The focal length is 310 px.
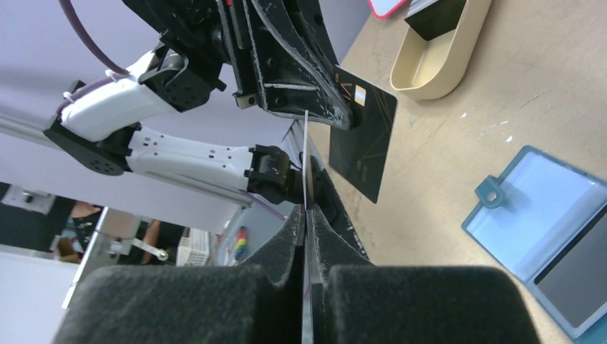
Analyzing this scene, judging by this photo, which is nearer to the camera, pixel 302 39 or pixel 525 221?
pixel 302 39

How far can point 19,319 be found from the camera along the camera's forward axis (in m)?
2.510

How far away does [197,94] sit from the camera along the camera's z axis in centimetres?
33.7

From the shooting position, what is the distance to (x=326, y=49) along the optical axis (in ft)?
0.698

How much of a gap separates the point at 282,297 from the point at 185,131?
81.4cm

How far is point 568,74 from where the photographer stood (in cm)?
28.8

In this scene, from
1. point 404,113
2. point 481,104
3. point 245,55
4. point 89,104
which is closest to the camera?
point 245,55

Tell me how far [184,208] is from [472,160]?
3.096 feet

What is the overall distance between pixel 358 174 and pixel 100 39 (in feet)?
2.218

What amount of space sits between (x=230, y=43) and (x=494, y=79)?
0.301 m

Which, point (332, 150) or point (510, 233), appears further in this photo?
point (510, 233)

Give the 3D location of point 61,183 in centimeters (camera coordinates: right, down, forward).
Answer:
(-72.8, 1.7, 90.3)

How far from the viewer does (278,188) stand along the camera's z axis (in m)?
0.535

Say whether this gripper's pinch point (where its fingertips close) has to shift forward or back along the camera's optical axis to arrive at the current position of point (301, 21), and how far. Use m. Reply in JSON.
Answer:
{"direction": "forward", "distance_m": 0.064}

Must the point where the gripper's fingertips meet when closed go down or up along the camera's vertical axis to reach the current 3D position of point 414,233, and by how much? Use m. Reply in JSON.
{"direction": "down", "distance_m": 0.054}

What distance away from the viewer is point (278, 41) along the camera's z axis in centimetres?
20.5

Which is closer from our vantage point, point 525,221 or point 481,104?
point 525,221

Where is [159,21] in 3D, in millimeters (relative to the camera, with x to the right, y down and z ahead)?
(-134, -138, 274)

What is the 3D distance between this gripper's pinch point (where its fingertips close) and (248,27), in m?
0.145

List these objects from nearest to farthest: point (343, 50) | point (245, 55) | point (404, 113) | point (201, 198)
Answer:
point (245, 55)
point (404, 113)
point (343, 50)
point (201, 198)

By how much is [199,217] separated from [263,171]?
66.7cm

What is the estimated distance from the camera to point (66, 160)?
2.793 ft

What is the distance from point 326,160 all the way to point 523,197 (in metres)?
0.397

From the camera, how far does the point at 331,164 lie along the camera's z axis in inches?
9.81

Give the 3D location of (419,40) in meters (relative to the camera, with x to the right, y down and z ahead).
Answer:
(0.165, -0.206, 0.464)

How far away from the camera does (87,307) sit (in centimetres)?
3.1

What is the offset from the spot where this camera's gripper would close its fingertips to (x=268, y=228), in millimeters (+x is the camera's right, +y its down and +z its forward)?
(-100, 114, 631)
